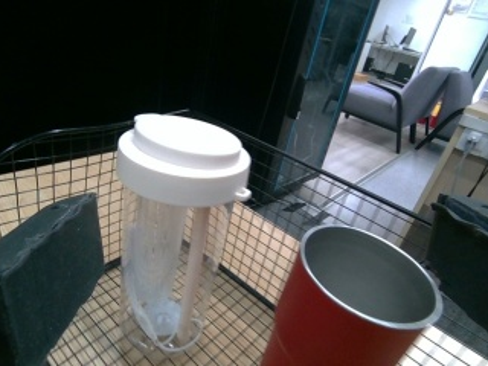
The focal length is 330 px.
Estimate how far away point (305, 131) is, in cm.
175.7
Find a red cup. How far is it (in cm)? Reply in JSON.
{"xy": [360, 302], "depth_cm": 24.4}
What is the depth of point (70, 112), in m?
1.174
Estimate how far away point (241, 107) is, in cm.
141.8
